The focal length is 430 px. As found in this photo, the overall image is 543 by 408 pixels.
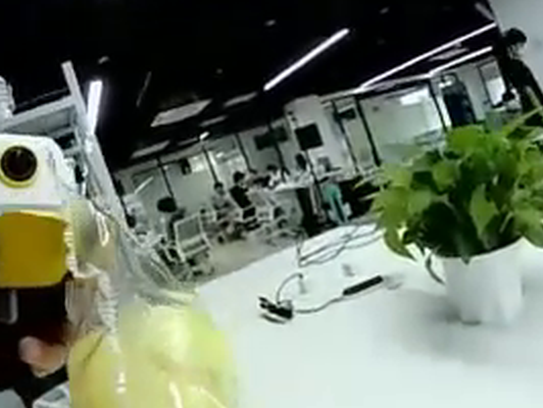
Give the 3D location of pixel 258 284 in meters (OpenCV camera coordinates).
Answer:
(-0.042, 0.270, 1.434)

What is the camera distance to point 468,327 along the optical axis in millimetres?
664

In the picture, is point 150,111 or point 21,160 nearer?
point 21,160

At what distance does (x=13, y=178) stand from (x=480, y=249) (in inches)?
24.75

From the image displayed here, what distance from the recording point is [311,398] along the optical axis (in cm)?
61.1

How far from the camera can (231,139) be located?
242.09 inches

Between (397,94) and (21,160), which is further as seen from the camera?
(397,94)

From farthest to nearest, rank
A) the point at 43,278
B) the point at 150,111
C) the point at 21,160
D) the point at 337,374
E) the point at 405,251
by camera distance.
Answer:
the point at 150,111
the point at 405,251
the point at 337,374
the point at 21,160
the point at 43,278

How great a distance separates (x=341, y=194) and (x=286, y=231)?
866mm

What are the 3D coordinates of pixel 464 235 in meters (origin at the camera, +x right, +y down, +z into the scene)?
(0.299, 0.039, 0.615)

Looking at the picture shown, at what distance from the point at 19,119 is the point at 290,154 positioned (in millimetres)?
4548

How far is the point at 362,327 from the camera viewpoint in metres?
0.821

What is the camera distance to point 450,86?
5708mm

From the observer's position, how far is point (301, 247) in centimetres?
175.3

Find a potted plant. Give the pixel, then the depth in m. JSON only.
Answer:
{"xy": [474, 215], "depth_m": 0.532}

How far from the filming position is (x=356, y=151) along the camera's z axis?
19.614 ft

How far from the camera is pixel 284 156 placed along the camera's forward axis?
242.77 inches

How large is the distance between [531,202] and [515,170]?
56 mm
